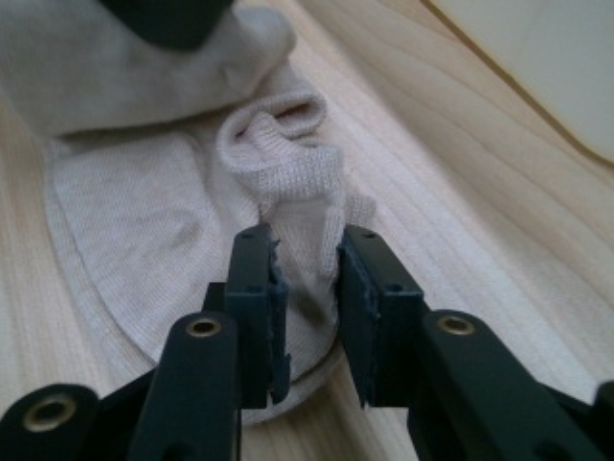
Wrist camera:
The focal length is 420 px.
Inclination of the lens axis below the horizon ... 63 degrees
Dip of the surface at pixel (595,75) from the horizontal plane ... 86 degrees
